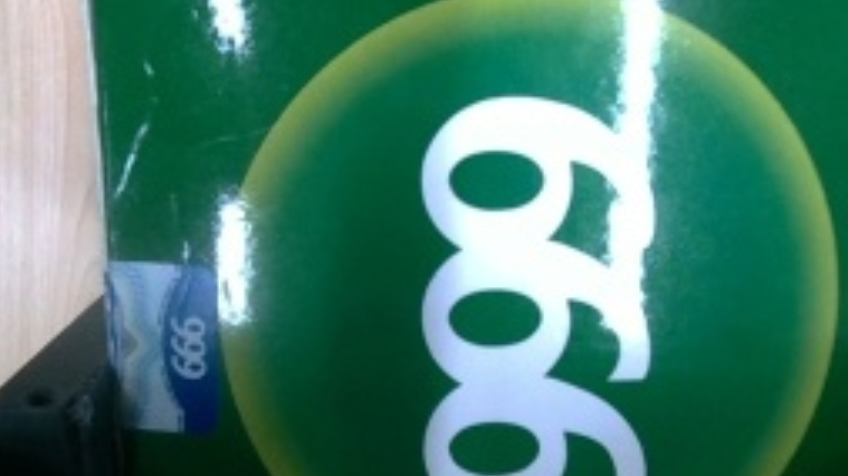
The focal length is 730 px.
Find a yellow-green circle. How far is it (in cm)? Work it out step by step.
Location: (484, 18)
Edges: (256, 260), (830, 342)
Size in pixels = sqrt((830 - 256)^2 + (342 - 260)^2) = 580 px
Physical size: about 5.7 cm
Distance = focal length * physical size / size in pixels = 730 * 5.7 / 580 = 7.2 cm
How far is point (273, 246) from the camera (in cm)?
6.9
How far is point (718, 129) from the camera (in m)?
0.07
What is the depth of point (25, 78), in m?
0.27
